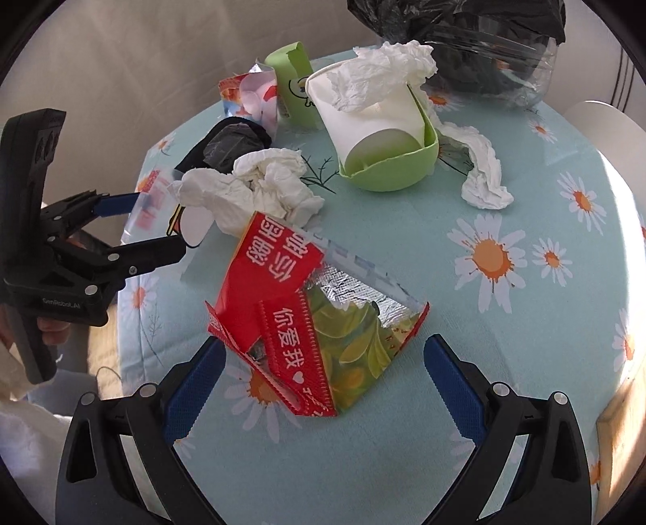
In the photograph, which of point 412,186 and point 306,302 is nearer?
point 306,302

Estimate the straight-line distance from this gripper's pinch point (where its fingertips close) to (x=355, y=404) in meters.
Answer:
0.04

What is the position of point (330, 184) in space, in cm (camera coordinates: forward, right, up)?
(18.1, 0.6, 6.4)

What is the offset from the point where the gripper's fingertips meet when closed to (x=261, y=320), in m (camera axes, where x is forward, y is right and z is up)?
(0.002, -0.034, 0.008)

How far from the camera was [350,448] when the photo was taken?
0.10 metres

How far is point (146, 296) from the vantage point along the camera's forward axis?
7.30 inches

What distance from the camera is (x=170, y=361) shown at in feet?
0.50

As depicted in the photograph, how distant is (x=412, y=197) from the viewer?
6.24 inches

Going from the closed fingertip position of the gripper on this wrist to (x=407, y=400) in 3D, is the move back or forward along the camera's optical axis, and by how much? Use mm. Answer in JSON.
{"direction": "back", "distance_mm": 20}

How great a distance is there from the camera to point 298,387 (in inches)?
4.52

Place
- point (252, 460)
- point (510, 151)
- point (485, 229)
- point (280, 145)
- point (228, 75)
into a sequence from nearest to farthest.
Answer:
point (252, 460), point (485, 229), point (510, 151), point (280, 145), point (228, 75)

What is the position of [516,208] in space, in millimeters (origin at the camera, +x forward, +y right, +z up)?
(134, 140, 43)

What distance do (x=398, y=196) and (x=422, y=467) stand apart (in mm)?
169

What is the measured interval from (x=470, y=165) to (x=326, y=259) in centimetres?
14.0

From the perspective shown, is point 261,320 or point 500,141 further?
point 500,141

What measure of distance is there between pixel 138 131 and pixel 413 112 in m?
0.68

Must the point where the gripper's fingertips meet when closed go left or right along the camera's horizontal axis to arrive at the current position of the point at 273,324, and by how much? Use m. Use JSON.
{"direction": "left", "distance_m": 0.027}

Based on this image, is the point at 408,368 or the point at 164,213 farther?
the point at 164,213

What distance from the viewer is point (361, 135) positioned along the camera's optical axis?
122mm

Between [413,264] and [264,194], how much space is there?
10.2cm

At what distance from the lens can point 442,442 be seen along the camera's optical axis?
9.4cm

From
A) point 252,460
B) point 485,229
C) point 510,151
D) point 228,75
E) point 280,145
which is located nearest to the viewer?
point 252,460

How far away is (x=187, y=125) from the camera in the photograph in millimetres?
334

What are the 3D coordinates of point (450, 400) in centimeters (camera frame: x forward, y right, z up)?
(7.8, 5.0, -5.1)

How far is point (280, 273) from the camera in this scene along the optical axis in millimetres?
138

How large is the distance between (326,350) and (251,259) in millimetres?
68

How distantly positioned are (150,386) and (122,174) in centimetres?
74.5
